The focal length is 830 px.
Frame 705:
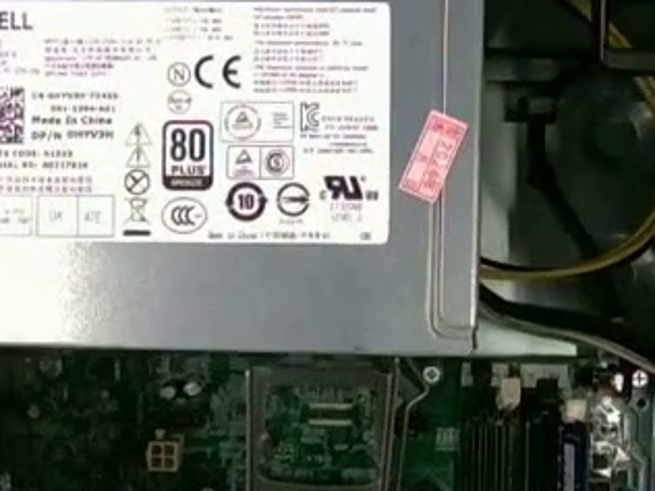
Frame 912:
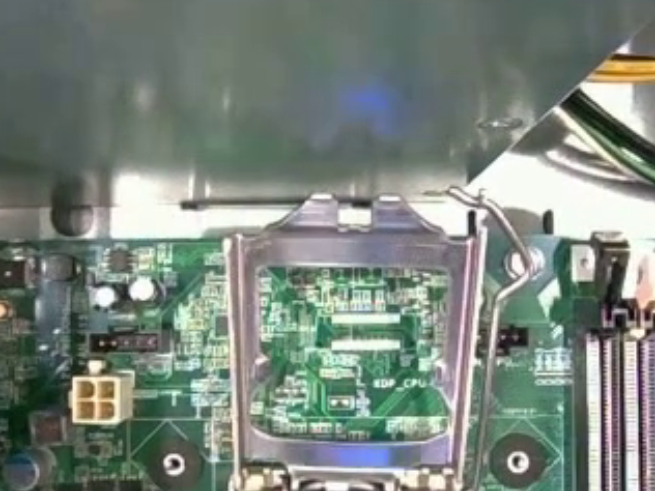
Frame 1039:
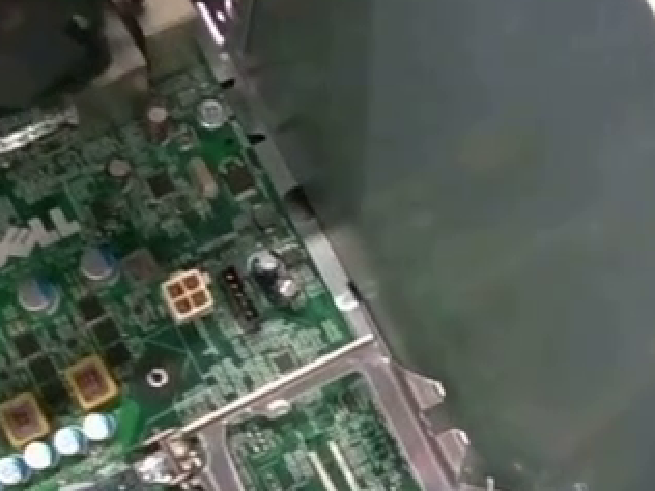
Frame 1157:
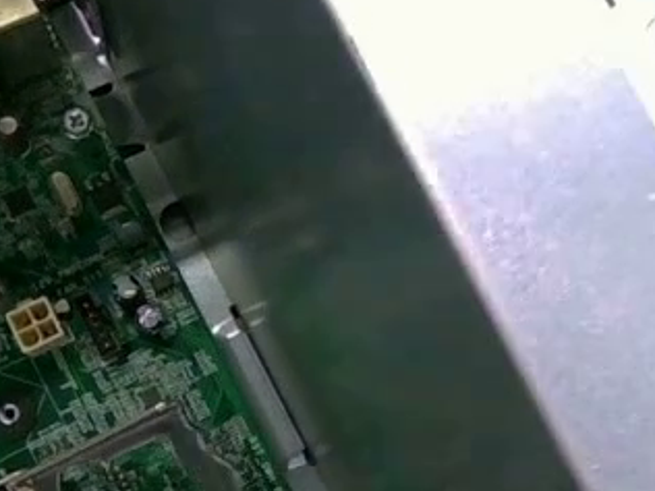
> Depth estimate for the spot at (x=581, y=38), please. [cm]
~6.5 cm
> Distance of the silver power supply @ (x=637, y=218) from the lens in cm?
~6.3 cm
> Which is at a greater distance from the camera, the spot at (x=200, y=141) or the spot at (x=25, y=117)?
the spot at (x=25, y=117)
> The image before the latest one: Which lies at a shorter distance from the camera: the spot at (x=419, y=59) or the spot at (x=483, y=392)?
the spot at (x=419, y=59)
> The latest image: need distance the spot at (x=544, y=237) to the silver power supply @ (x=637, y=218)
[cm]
~0.8 cm
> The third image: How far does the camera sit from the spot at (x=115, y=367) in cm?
~20.3 cm
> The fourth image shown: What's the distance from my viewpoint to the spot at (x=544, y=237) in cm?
~6.2 cm
